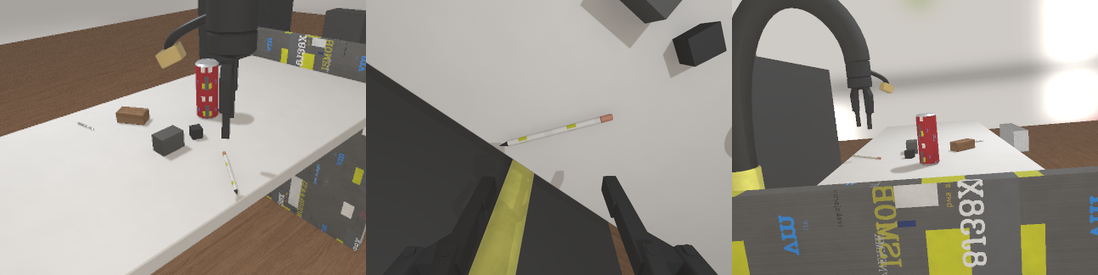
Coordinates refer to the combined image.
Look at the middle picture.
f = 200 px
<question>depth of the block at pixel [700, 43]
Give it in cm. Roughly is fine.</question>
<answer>Close to 15 cm.</answer>
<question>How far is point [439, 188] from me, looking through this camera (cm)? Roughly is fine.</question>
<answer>Close to 49 cm.</answer>
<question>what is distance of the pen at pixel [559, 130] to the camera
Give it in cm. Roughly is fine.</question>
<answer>The depth is 21 cm.</answer>
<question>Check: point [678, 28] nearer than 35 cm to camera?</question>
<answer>Yes.</answer>
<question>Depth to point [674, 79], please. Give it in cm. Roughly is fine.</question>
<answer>19 cm.</answer>
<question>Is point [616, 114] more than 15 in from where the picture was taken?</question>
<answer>No.</answer>
